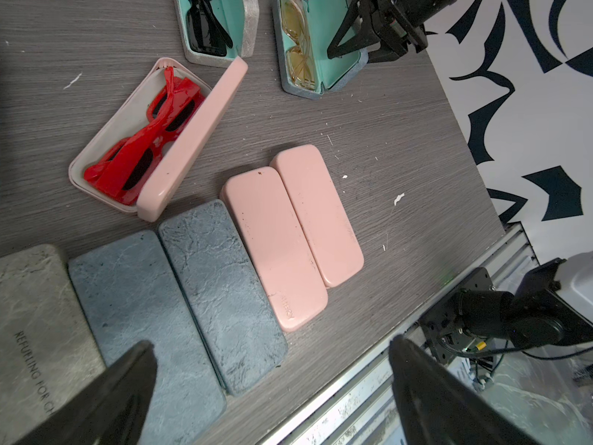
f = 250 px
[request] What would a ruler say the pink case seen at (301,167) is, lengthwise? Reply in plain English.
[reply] Somewhere around 161mm.
